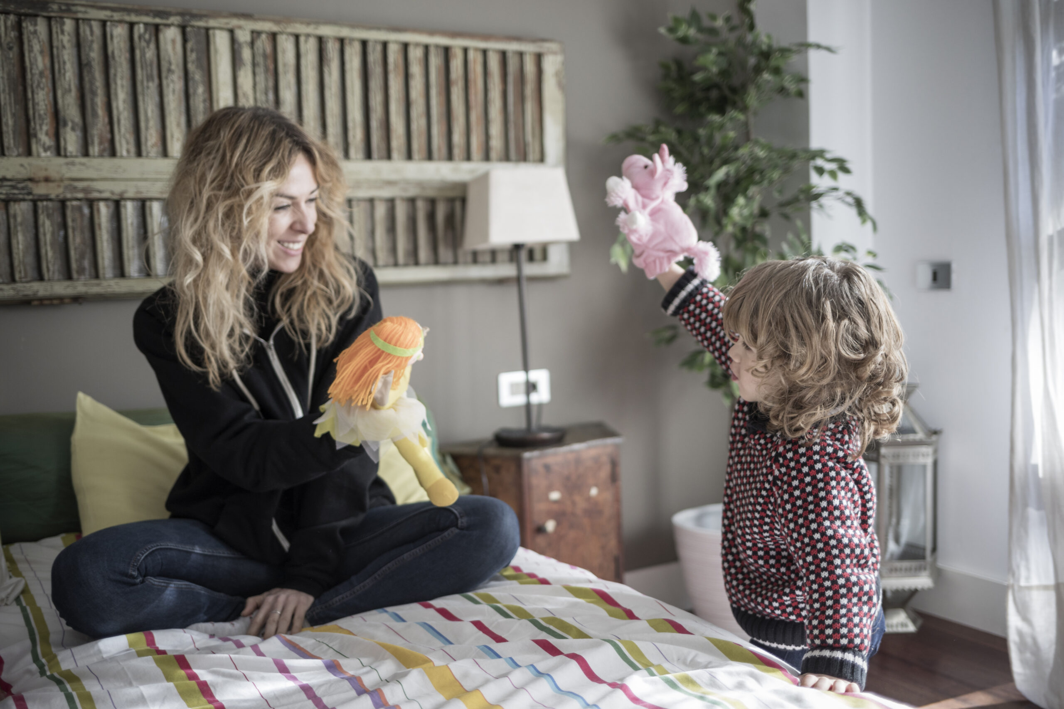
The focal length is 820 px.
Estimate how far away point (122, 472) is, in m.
1.692
